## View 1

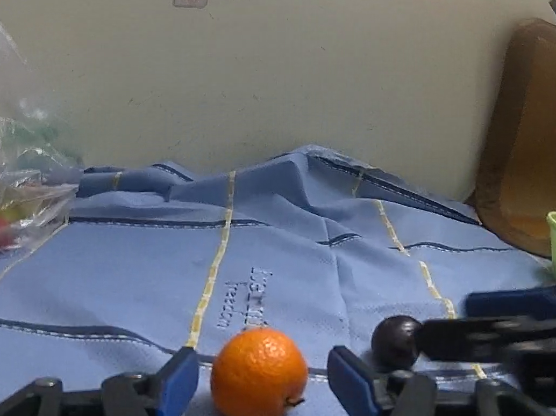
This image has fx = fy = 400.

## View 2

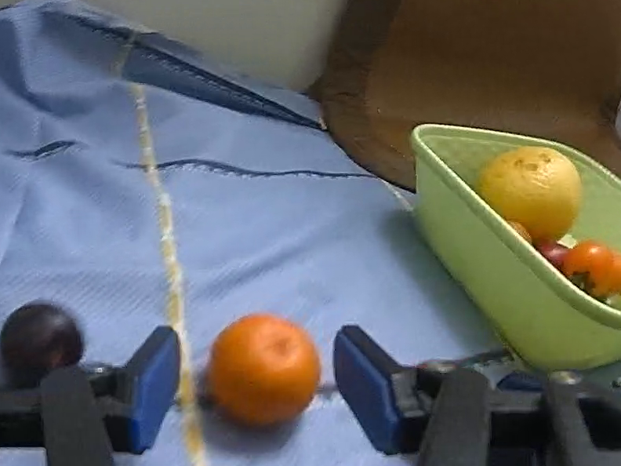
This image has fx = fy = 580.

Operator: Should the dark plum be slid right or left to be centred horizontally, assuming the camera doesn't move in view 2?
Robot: right
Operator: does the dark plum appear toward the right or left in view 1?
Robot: right
